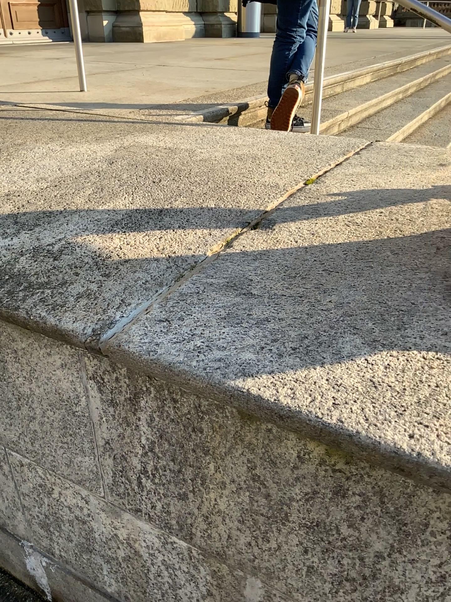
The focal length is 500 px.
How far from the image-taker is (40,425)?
1132 millimetres

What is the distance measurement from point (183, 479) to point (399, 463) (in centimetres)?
53

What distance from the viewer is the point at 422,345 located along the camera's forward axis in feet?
2.15

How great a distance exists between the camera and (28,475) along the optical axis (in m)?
1.27

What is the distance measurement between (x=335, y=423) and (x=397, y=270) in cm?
38

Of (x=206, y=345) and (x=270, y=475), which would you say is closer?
(x=206, y=345)

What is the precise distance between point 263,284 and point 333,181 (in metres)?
0.58

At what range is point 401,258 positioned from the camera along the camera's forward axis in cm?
87

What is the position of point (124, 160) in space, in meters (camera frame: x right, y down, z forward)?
(-0.29, -0.39, 1.45)

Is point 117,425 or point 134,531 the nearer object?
point 117,425

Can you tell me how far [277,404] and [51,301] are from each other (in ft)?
1.34

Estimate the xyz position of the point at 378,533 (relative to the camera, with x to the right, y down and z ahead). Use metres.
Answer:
(0.23, 0.36, 0.75)

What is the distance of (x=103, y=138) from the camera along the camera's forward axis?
1.71m

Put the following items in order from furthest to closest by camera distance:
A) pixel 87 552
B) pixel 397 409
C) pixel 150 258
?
pixel 87 552
pixel 150 258
pixel 397 409

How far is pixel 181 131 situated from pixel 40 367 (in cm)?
116

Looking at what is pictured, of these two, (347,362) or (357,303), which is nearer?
(347,362)

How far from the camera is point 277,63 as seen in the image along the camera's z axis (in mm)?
2543

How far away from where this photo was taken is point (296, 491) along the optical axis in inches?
31.4

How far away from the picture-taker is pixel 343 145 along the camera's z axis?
1643 mm

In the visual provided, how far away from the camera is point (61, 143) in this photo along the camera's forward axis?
5.40 ft

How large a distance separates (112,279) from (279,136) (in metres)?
1.17

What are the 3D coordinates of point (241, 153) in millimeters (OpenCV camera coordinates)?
(54, -438, 1546)

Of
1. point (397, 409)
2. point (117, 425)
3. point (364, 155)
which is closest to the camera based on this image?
point (397, 409)
